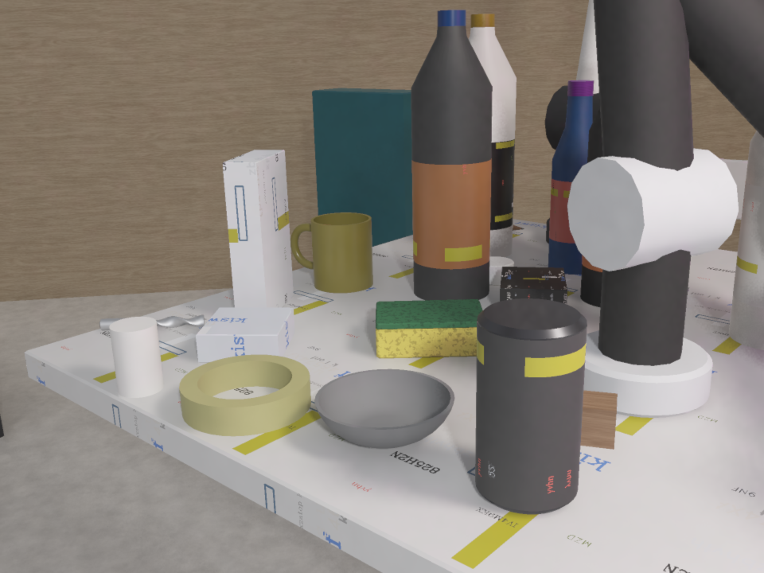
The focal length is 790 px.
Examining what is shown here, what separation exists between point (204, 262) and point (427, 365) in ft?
11.29

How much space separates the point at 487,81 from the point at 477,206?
0.13m

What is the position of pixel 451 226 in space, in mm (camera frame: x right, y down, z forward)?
(76, -65, 859)

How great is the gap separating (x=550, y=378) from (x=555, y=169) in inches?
21.66

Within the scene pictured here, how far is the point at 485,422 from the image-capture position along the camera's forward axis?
1.599ft

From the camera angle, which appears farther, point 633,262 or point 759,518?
point 633,262

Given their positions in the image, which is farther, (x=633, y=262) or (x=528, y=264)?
(x=528, y=264)

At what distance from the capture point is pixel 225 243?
4008 millimetres

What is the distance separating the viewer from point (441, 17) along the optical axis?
0.83 meters

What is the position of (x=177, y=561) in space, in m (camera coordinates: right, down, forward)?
(-0.497, 0.670, 1.931)

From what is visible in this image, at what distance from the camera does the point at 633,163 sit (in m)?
0.58

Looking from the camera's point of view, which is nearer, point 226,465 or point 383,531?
point 383,531

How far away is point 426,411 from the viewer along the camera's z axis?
0.61 meters

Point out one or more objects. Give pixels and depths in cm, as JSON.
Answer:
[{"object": "box", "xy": [259, 229], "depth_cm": 81.1}, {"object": "bowl", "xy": [384, 407], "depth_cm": 62.7}]

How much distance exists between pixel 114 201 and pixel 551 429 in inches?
146.59

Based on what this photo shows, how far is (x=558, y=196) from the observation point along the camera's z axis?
965mm

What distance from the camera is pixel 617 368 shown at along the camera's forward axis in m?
0.62

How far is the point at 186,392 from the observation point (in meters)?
0.62
